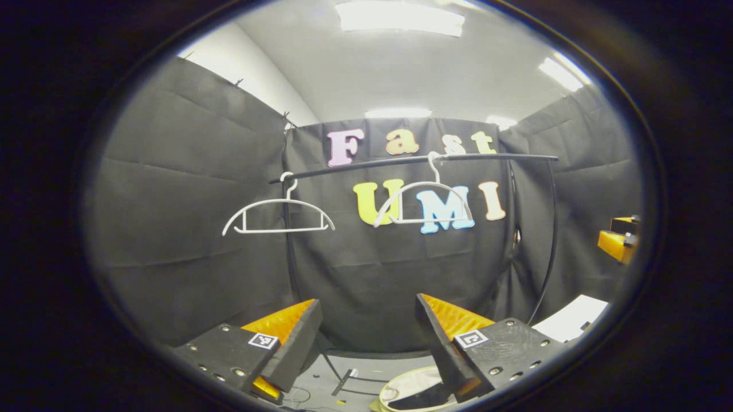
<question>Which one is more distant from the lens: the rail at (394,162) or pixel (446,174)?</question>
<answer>Pixel (446,174), I'd say.</answer>
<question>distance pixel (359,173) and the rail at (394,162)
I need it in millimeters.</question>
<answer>That's roughly 801 millimeters.</answer>
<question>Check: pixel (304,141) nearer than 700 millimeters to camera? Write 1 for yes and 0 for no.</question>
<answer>0</answer>
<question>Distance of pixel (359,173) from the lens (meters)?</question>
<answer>Roughly 1.261 meters from the viewpoint.</answer>
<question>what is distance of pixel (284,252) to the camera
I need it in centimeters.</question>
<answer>Its depth is about 107.8 centimeters.</answer>
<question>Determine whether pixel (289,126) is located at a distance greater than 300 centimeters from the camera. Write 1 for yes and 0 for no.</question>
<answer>0</answer>
